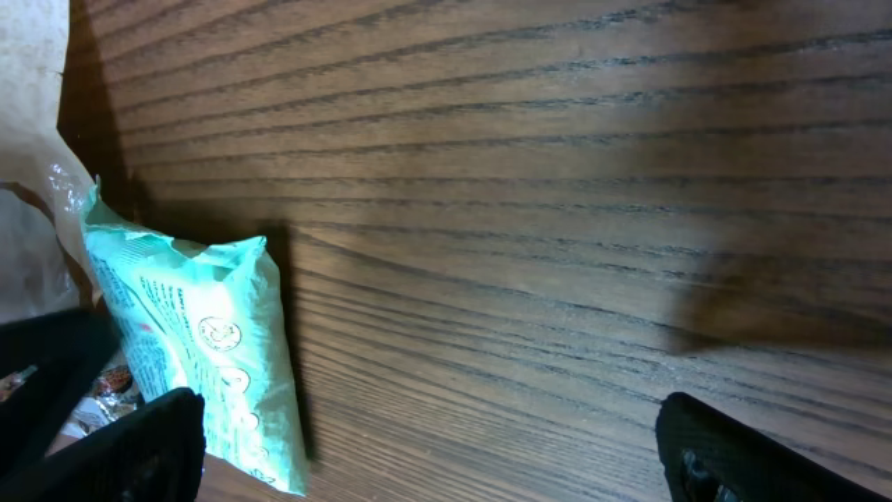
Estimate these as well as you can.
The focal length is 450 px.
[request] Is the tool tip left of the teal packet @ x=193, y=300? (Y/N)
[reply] N.
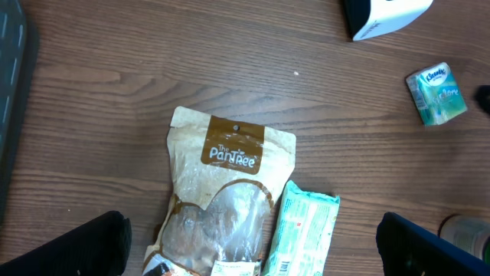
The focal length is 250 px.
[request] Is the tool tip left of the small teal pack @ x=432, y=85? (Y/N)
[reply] Y.
